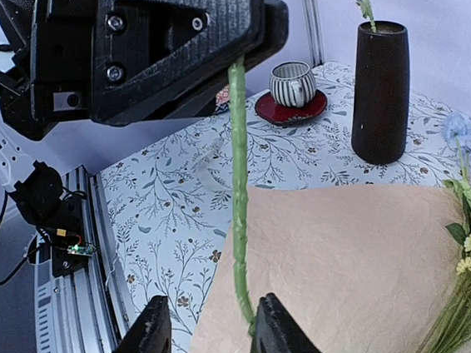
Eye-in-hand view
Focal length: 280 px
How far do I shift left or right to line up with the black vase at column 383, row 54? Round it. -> Around 22 centimetres right.
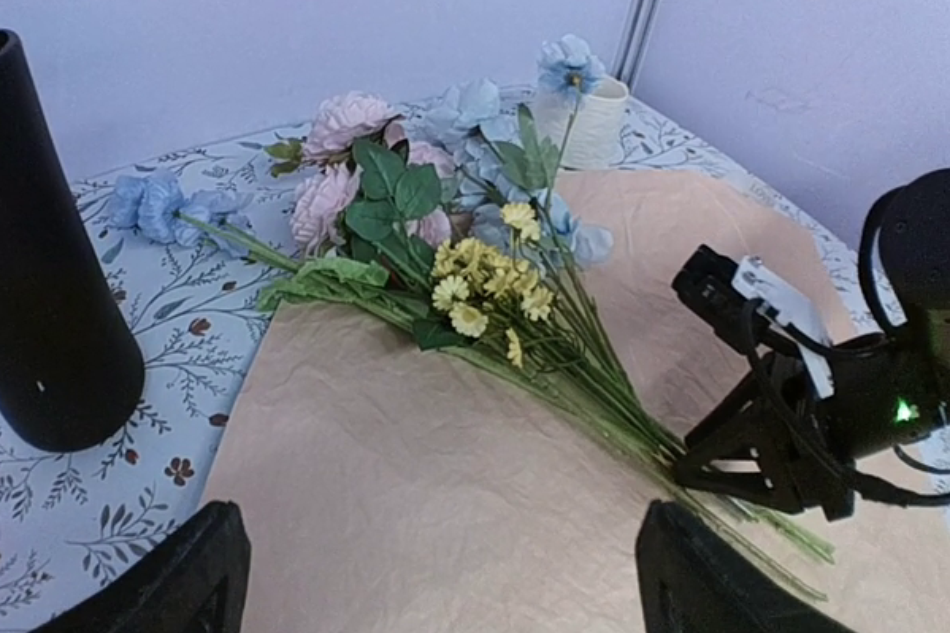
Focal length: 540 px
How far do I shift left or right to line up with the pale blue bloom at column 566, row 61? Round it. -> Around 10 centimetres right.
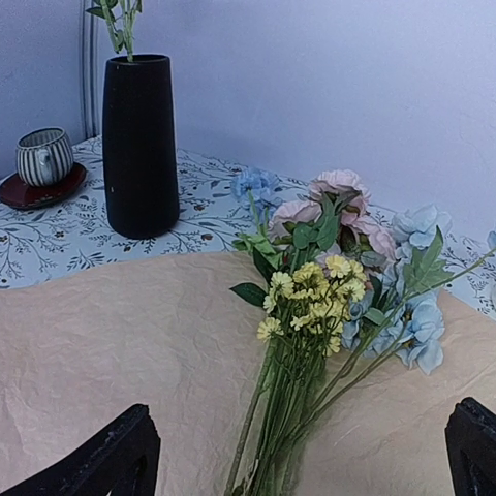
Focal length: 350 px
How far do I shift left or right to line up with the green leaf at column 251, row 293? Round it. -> Around 4 centimetres left.
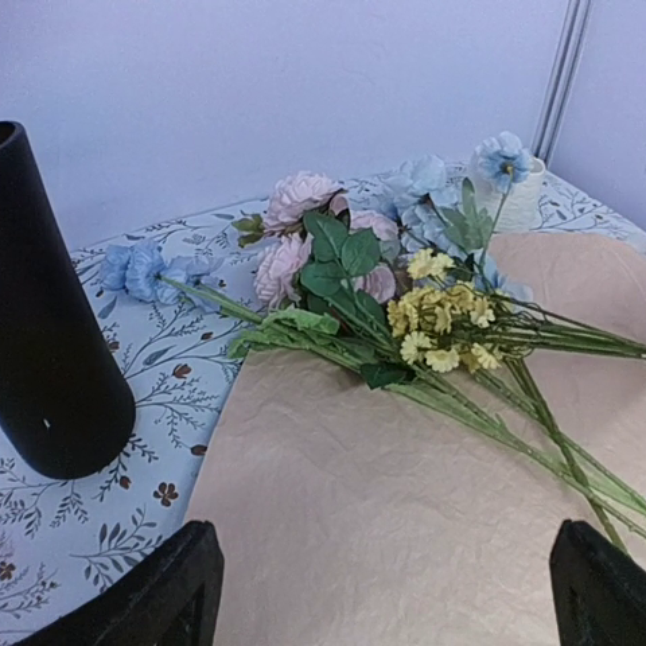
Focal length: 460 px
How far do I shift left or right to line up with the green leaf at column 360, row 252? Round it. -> Around 2 centimetres left.
